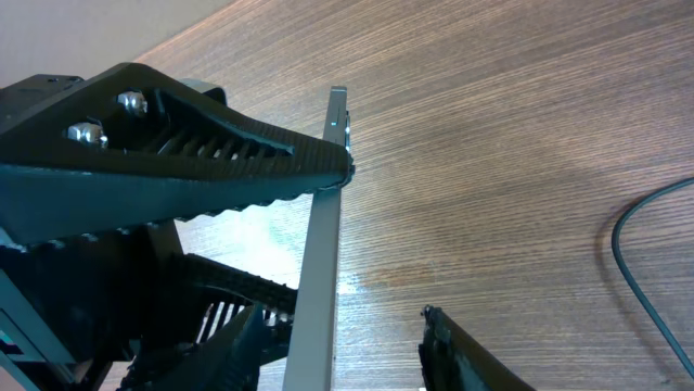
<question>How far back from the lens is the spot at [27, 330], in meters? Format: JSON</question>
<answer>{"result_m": 0.09}</answer>
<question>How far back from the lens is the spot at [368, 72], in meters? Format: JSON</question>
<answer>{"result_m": 0.35}</answer>
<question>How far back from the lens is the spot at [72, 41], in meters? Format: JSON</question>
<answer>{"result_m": 0.49}</answer>
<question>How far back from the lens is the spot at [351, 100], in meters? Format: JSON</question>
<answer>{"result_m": 0.35}</answer>
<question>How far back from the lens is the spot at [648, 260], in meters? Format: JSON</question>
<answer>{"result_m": 0.22}</answer>
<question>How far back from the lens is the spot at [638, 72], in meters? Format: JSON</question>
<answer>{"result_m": 0.25}</answer>
